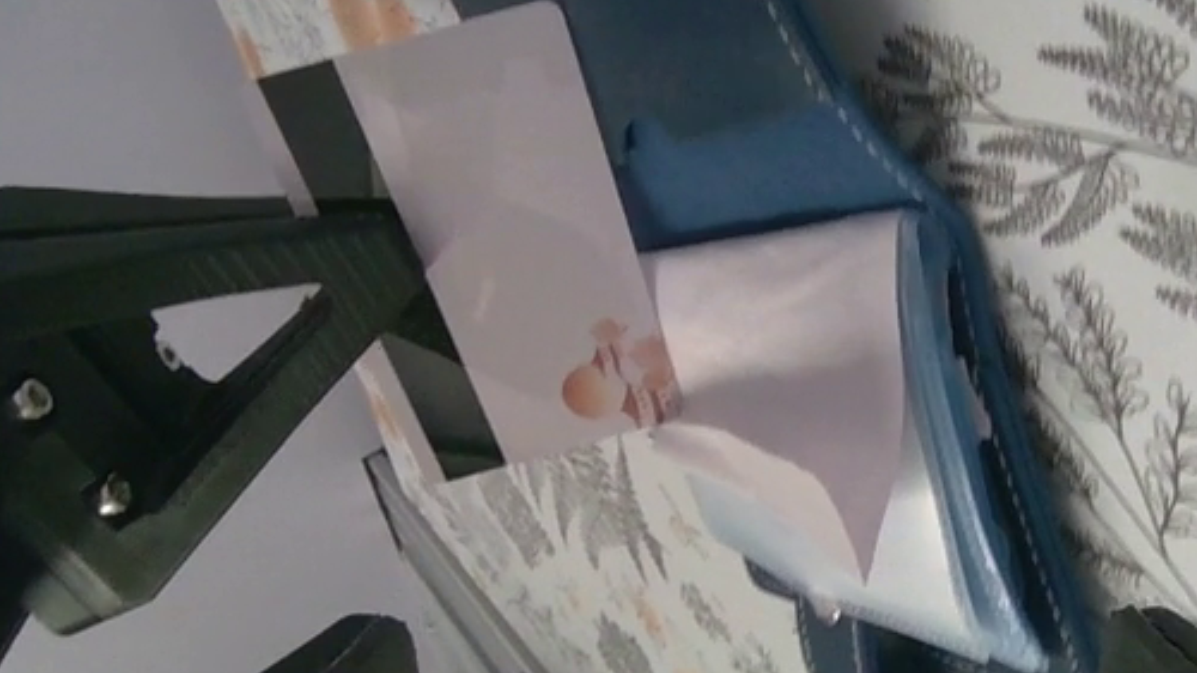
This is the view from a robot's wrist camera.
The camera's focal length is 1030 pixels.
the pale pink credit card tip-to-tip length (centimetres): 8
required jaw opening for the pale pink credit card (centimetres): 4
